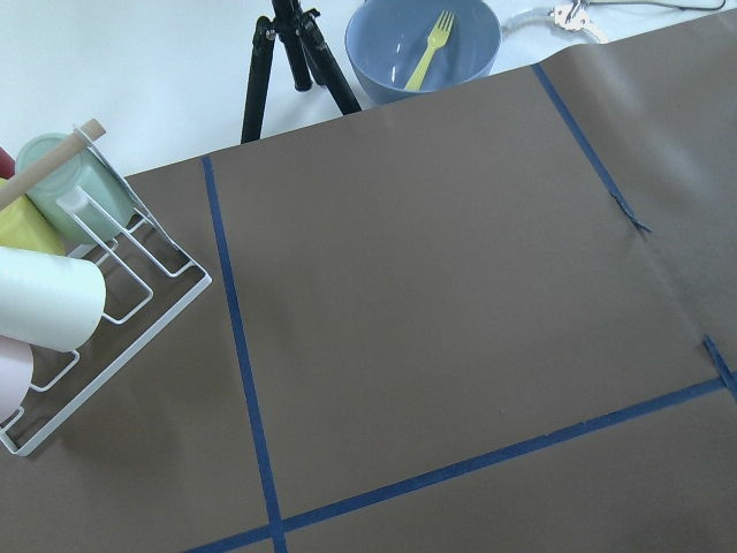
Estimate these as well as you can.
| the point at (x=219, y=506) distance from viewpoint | 43.9 centimeters |
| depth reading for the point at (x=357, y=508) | 43.1 centimeters |
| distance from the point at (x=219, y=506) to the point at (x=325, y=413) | 11.3 centimeters |
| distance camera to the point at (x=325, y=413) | 46.7 centimeters |
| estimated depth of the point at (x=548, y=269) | 51.3 centimeters |
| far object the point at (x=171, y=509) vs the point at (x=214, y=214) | the point at (x=214, y=214) |
